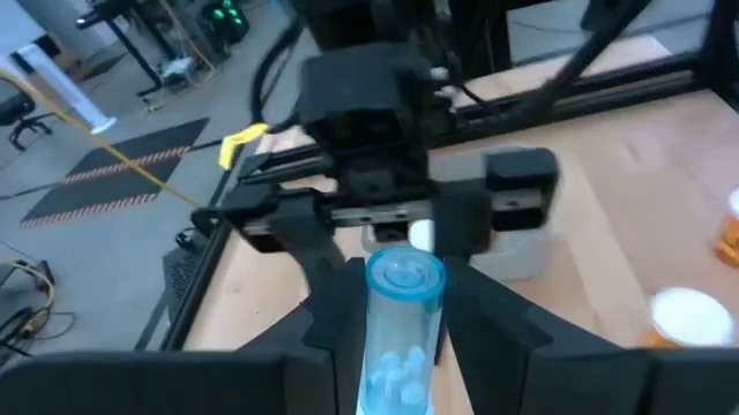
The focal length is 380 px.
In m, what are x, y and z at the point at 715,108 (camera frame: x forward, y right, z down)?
(0.470, 0.436, -0.130)

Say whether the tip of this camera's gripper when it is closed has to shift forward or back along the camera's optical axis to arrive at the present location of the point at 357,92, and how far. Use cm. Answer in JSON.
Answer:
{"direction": "forward", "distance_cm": 5.1}

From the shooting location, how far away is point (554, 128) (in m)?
0.54

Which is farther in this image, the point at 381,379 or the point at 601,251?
the point at 601,251

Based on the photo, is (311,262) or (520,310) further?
(311,262)

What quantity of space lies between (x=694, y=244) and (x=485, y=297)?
1.353 feet

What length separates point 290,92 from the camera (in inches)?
120.20

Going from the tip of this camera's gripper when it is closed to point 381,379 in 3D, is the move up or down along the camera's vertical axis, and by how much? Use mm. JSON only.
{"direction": "down", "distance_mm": 29}

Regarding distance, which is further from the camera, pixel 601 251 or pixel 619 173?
pixel 619 173

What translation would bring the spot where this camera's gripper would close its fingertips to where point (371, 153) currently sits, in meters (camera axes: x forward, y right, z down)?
(0.089, -0.011, -0.049)

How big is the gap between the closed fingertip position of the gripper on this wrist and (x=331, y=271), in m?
0.09

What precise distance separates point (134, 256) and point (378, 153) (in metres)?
2.46

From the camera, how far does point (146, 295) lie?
1.93m

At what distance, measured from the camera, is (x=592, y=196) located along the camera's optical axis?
0.44 m

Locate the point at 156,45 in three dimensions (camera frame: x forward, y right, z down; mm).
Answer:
(3956, -2307, -1771)

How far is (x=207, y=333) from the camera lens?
49.1 cm

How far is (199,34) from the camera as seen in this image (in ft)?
13.03

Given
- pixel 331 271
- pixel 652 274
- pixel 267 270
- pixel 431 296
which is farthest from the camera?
pixel 267 270

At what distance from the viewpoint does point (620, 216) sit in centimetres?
41.3

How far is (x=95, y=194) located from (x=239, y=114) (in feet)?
4.27

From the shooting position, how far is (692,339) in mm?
257

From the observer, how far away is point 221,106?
3.33 m

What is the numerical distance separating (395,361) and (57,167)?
4708 millimetres

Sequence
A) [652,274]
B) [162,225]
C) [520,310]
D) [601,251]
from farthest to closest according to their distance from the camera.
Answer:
[162,225] > [601,251] > [652,274] > [520,310]

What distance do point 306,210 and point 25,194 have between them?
14.800 ft

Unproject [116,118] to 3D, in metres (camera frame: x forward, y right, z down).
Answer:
(4.015, -2.779, -1.008)

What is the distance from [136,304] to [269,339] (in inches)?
88.14
